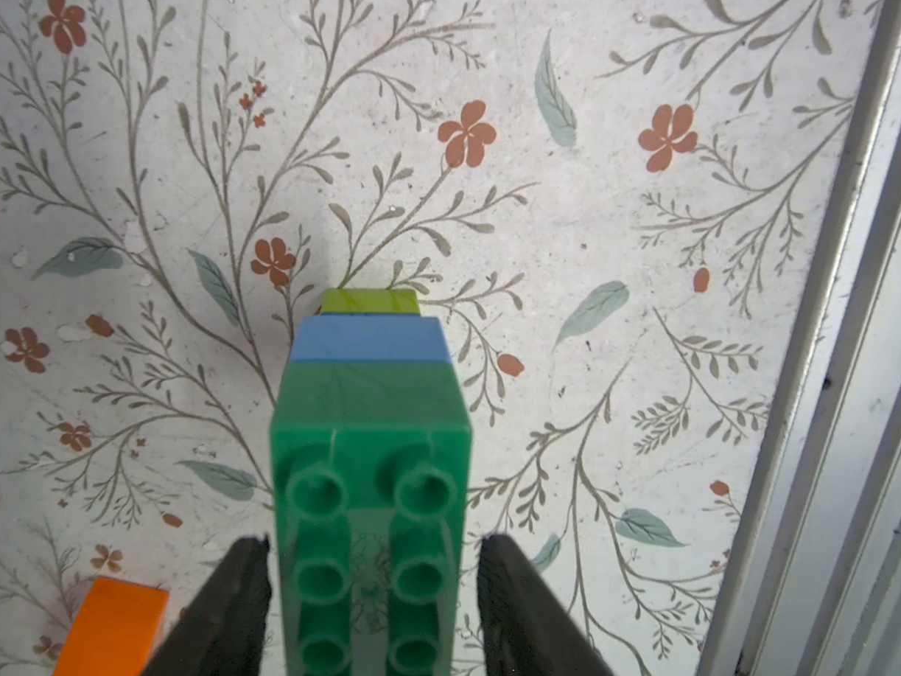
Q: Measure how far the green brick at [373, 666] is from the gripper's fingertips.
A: Estimated at 0.7 in.
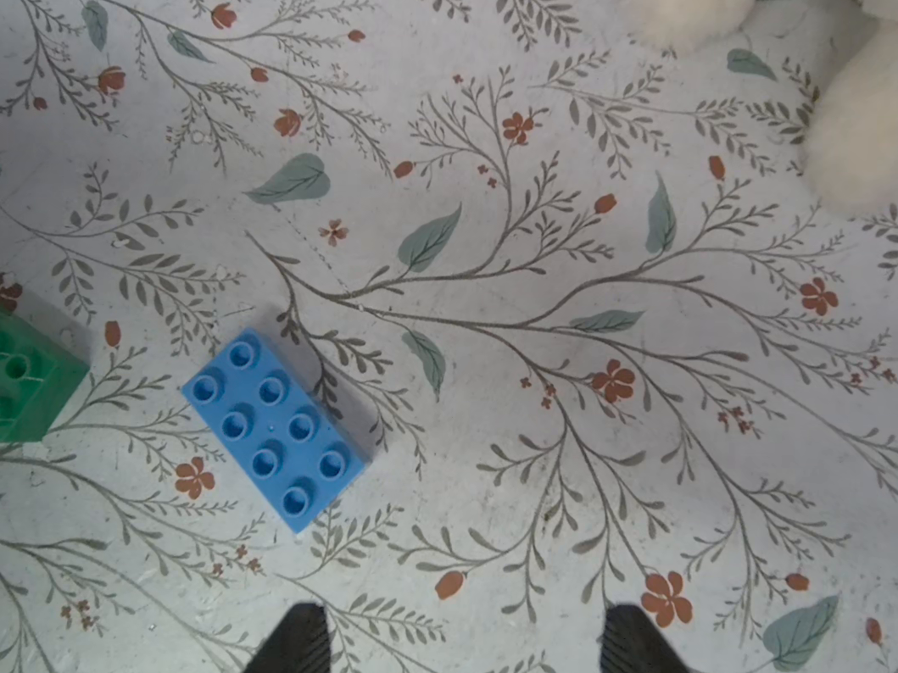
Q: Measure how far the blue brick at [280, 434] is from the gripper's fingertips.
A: Estimated at 4.9 in.
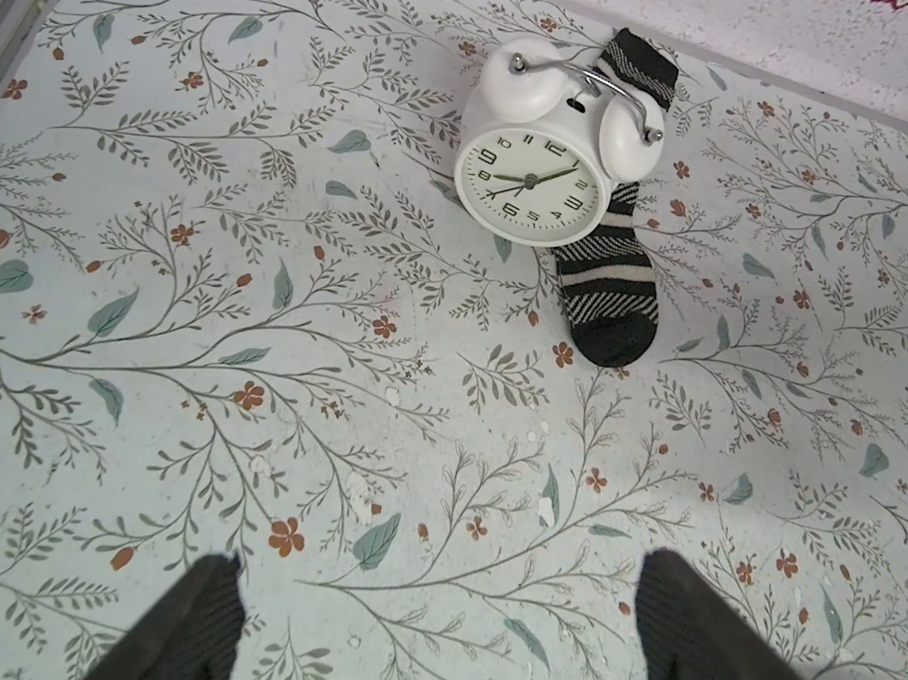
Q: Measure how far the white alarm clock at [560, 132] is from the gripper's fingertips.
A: Estimated at 10.0 in.
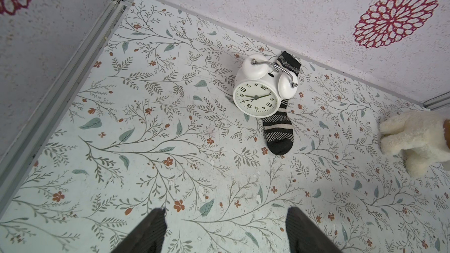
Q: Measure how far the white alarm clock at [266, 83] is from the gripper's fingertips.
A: Estimated at 9.9 in.
